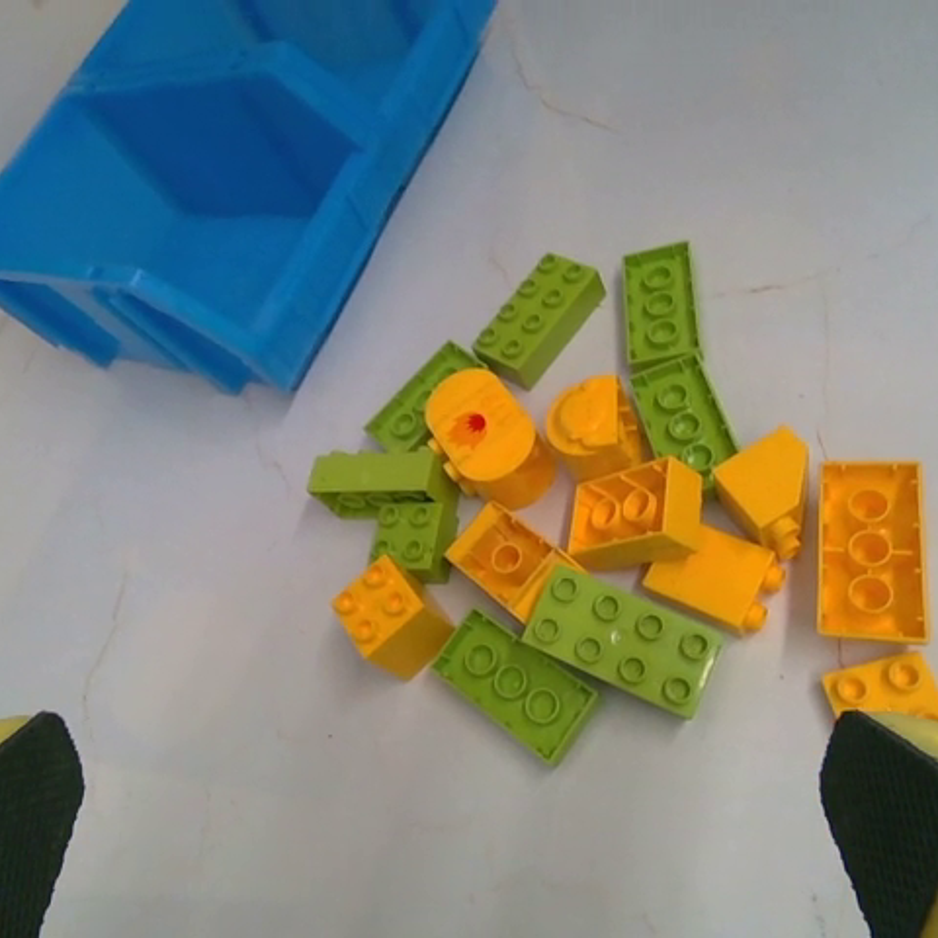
(1) The chunky green block at (540, 702) is fixed in place; which horizontal direction should the orange lego at (397, 626) be shifted to reach it?
(A) right (B) left
Solution: A
(2) Is the orange lego at (397, 626) narrower than a width of 10 cm?
(A) Yes (B) No
Solution: A
